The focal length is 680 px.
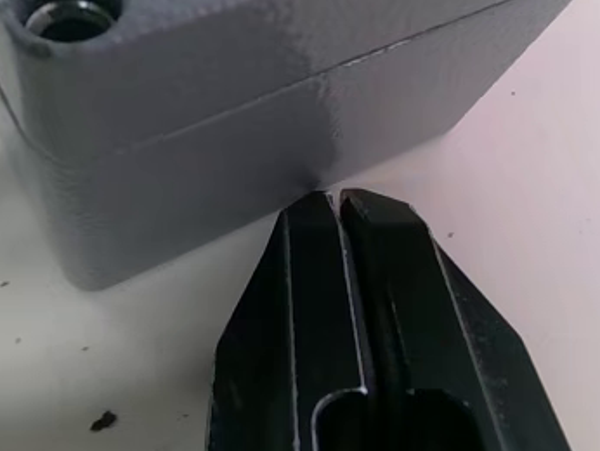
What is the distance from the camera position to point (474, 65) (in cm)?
8.3

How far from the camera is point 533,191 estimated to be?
112 millimetres

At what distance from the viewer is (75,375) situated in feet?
0.29

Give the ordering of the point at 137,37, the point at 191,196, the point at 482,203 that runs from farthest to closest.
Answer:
the point at 482,203 > the point at 191,196 > the point at 137,37

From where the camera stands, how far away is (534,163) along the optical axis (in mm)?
114

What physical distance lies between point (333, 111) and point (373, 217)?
17mm

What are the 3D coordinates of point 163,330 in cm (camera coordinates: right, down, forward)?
(-1.9, 1.4, 9.3)

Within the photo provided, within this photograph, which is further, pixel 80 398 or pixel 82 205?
pixel 80 398

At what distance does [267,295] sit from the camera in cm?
7.5

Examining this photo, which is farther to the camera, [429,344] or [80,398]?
[80,398]

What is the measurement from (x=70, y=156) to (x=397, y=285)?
3.5 centimetres

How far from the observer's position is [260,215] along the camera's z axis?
0.323 ft

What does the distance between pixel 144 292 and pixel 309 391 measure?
0.04 metres

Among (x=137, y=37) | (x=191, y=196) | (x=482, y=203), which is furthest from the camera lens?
(x=482, y=203)

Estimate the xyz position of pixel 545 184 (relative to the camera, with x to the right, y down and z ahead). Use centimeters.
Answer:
(4.0, -0.7, 11.3)

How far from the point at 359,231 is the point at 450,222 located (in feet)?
0.09

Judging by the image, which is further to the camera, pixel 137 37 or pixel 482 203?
pixel 482 203

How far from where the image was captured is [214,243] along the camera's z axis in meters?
0.10

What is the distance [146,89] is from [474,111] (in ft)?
0.24

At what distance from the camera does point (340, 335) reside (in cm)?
6.8

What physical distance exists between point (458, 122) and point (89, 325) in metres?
0.06

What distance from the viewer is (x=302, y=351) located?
0.07m

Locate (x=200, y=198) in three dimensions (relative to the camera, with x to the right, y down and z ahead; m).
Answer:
(-0.011, -0.003, 0.077)
